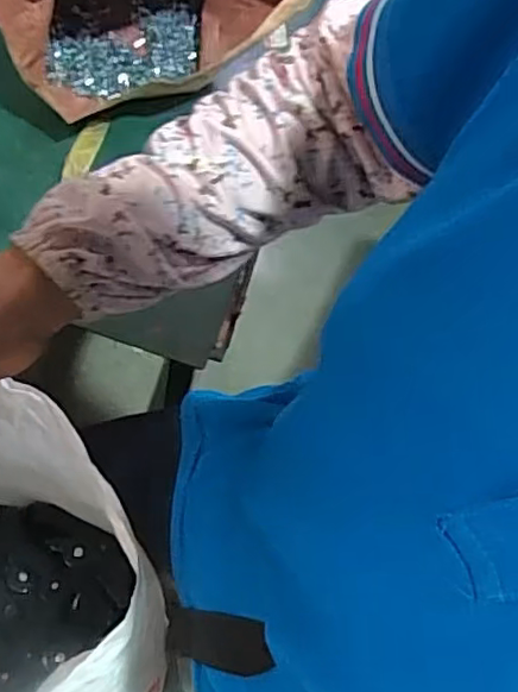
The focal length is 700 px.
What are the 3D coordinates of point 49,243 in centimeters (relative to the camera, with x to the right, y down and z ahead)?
(-9.3, -4.4, 30.1)

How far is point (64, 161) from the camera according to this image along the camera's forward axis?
2.148 ft

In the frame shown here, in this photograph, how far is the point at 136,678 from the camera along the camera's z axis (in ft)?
1.89

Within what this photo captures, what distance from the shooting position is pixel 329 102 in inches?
13.69

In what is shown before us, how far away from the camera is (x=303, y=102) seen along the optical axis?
1.128 ft

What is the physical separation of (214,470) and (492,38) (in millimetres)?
286

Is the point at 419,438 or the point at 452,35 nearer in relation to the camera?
the point at 419,438

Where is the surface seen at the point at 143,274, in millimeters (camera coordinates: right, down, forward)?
(-55, -32, 327)

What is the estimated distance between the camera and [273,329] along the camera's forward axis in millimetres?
1686

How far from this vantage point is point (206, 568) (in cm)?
44.2

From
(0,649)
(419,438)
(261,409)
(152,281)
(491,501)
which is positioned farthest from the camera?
(0,649)

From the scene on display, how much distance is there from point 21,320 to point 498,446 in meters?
0.20

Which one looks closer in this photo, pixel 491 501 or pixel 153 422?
pixel 491 501

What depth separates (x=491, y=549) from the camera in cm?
20.6

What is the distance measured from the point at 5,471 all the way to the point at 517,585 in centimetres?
53.9

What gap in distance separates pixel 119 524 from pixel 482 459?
33.9cm

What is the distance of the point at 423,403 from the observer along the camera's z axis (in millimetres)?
233

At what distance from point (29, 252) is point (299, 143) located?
0.14 metres

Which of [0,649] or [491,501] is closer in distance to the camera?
[491,501]

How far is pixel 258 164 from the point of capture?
13.71 inches

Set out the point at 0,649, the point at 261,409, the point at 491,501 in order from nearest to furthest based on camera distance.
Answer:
1. the point at 491,501
2. the point at 261,409
3. the point at 0,649

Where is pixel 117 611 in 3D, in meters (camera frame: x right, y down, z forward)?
(-0.145, 0.272, 0.678)

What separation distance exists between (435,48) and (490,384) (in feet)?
0.45
